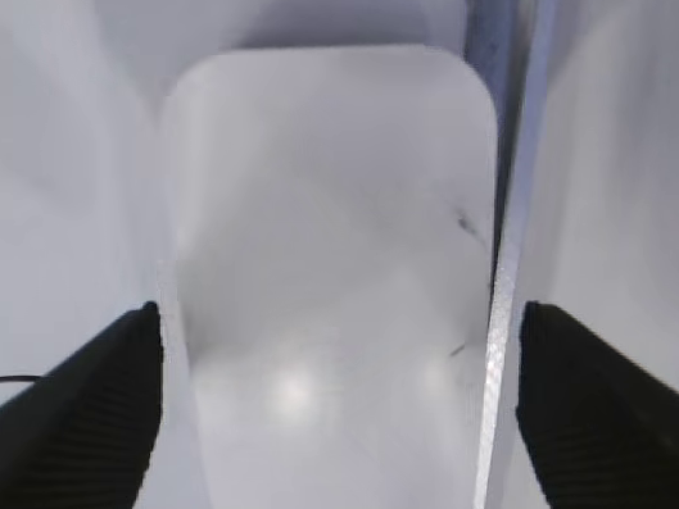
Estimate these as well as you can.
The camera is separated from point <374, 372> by 5.1 in.
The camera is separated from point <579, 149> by 5.9 in.
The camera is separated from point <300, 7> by 4.9 in.
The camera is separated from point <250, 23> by 4.9 in.
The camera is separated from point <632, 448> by 3.1 in.
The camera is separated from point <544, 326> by 4.2 in.
